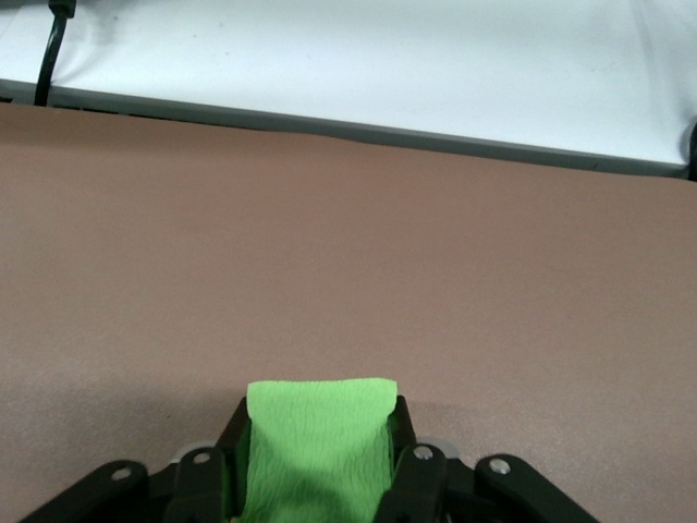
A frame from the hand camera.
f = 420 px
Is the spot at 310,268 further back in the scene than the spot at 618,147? no
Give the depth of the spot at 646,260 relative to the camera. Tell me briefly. Estimated at 0.227m.
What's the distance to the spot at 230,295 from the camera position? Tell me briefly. Roughly 0.216m from the viewpoint.
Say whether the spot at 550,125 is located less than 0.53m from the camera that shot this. yes
